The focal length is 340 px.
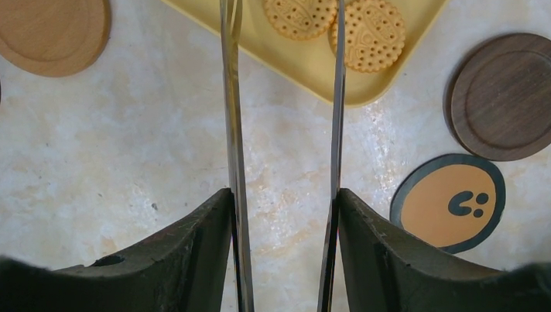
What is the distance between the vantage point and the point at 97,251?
0.288m

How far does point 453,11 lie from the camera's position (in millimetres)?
217

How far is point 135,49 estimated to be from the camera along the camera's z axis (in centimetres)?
24.1

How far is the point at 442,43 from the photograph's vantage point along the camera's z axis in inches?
8.79

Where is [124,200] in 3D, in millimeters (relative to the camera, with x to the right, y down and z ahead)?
(-119, 35, 273)

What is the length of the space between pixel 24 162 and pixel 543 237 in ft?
1.366

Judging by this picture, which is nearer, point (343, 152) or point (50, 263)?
point (343, 152)

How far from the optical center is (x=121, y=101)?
25.2cm

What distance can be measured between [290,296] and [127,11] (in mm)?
254

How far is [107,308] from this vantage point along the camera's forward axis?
5.2cm

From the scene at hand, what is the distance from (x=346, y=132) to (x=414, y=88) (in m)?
0.058

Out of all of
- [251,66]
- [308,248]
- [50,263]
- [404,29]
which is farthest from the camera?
[50,263]

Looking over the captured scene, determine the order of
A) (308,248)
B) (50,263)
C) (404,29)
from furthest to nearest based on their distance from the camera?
1. (50,263)
2. (308,248)
3. (404,29)

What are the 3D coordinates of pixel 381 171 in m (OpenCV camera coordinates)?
(0.081, 0.012, 0.251)

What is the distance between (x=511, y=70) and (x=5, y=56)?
354 mm

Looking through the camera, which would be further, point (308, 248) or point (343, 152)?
point (308, 248)

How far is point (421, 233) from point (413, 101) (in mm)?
105

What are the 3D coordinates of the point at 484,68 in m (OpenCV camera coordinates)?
(0.144, -0.060, 0.220)

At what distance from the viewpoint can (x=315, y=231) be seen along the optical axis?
0.269 meters

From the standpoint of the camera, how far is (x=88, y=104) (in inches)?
10.01

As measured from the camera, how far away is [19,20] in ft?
0.772

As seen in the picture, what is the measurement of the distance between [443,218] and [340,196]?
16.0cm
